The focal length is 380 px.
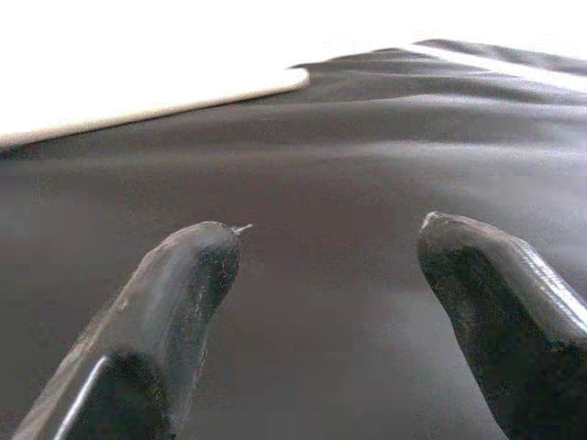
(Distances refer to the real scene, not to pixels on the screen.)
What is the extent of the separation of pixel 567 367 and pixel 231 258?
70 mm

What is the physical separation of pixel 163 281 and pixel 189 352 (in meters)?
0.015

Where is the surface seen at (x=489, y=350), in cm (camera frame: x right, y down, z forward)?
(3.7, 2.5, 7.1)

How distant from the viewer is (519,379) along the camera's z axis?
6.4 cm

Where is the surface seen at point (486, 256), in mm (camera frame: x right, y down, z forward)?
(36, 7, 71)

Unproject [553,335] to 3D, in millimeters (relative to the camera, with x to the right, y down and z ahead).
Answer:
(40, 18, 57)

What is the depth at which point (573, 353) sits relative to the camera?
55 mm

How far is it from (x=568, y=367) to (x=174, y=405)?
0.065m

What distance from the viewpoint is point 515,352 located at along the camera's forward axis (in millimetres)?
64

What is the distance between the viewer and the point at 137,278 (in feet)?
0.227

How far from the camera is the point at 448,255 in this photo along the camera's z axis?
0.277 feet

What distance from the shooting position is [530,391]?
62 millimetres

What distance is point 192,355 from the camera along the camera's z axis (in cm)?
7.4

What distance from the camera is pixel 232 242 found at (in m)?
0.095

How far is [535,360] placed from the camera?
6.0cm

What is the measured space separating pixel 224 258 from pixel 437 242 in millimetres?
51

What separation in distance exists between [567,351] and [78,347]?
0.074 m
